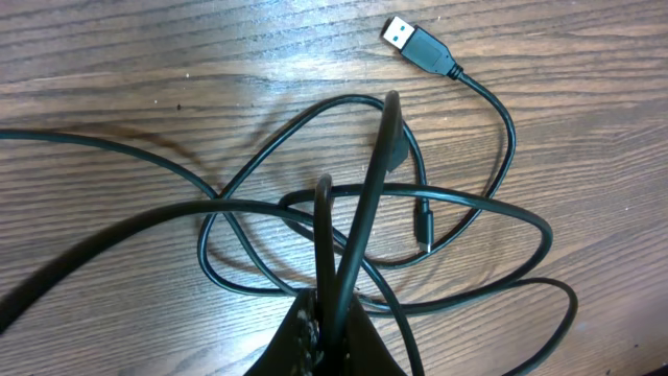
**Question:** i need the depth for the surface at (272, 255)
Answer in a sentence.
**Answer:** The surface at (272, 255) appears at a camera distance of 203 mm.

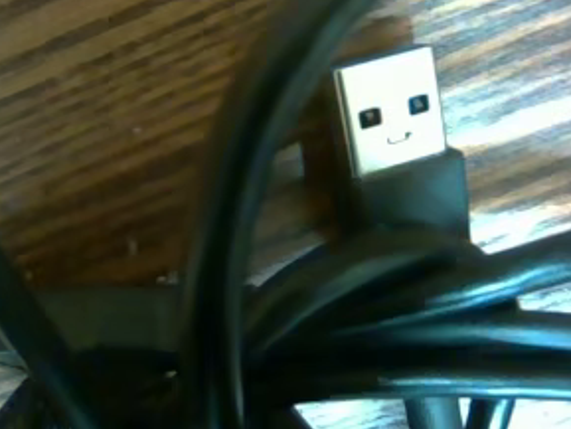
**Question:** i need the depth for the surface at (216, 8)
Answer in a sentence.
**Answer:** The surface at (216, 8) appears at a camera distance of 72 mm.

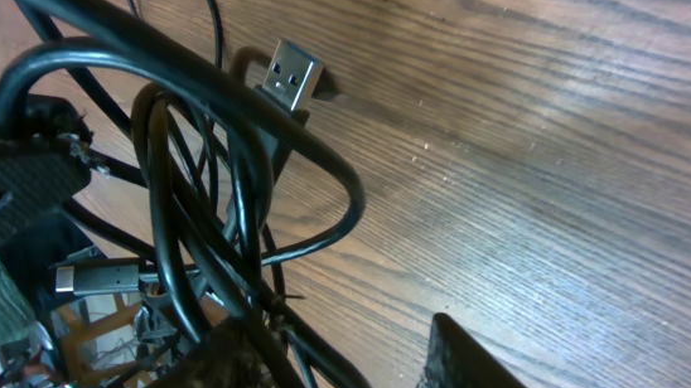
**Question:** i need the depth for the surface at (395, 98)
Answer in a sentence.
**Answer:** The surface at (395, 98) appears at a camera distance of 219 mm.

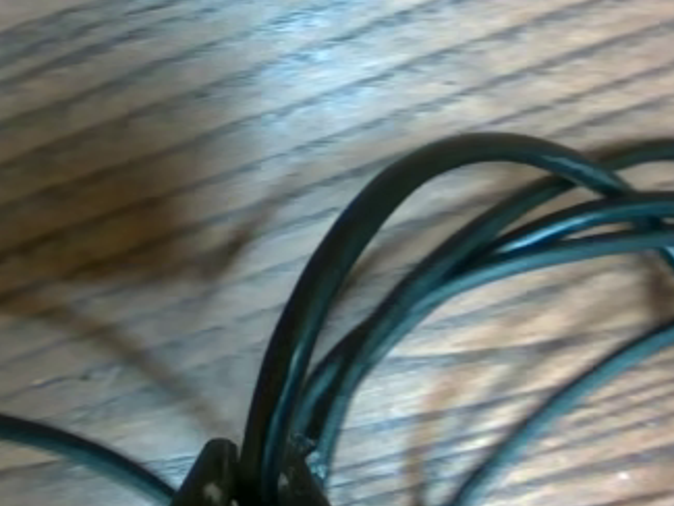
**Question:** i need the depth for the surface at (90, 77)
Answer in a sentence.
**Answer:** The surface at (90, 77) appears at a camera distance of 113 mm.

